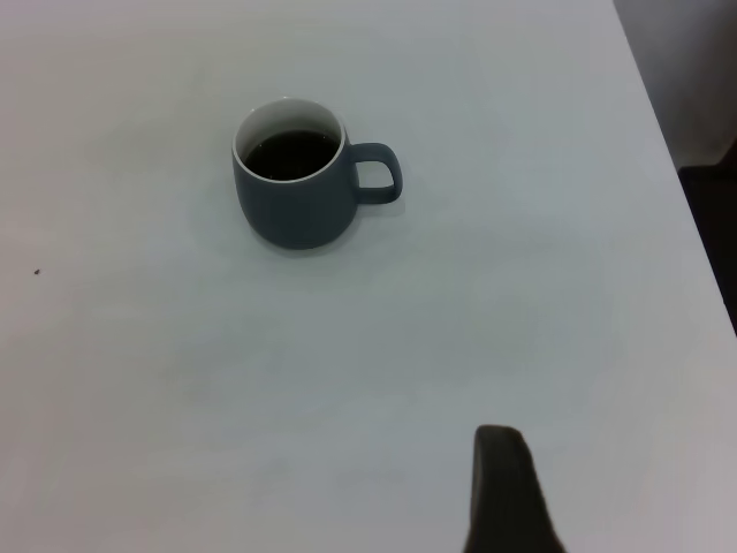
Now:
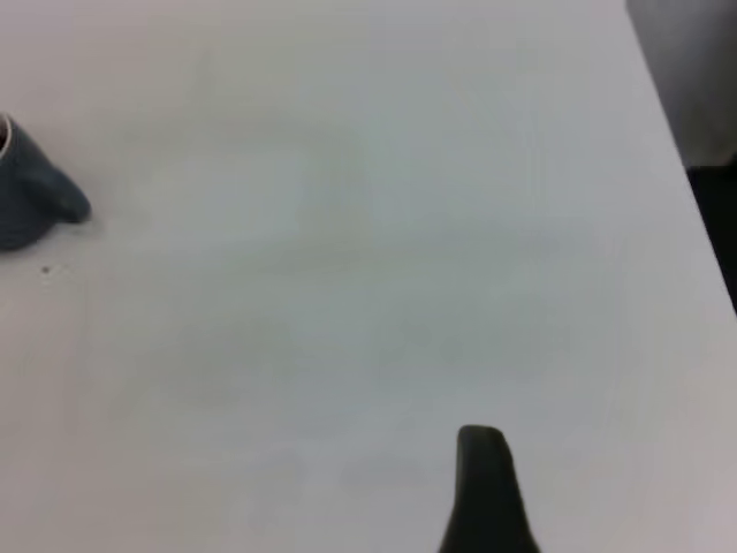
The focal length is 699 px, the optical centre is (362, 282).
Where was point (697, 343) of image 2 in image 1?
[693, 349]
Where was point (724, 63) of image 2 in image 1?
[715, 64]
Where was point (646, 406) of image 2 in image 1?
[643, 413]
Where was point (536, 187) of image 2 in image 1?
[528, 194]
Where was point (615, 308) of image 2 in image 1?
[610, 315]
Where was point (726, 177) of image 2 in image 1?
[718, 178]
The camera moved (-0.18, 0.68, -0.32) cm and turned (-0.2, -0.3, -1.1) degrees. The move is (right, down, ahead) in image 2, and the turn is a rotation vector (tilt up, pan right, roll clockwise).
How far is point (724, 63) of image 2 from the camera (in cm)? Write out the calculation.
Same point in image 1: (715, 64)
Lens distortion: small
Without the rotation = (715, 64) rotated by (0.2, 0.3, 1.1) degrees = (724, 68)
Parallax in y = 68 - 63 = 5 px, too small to triangulate
Estimated depth: about 121.6 cm
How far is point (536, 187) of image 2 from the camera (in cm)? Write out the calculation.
Same point in image 1: (528, 194)
Lens distortion: small
Without the rotation = (528, 194) rotated by (0.2, 0.3, 1.1) degrees = (534, 195)
Parallax in y = 195 - 187 = 8 px, too small to triangulate
Estimated depth: about 59.8 cm
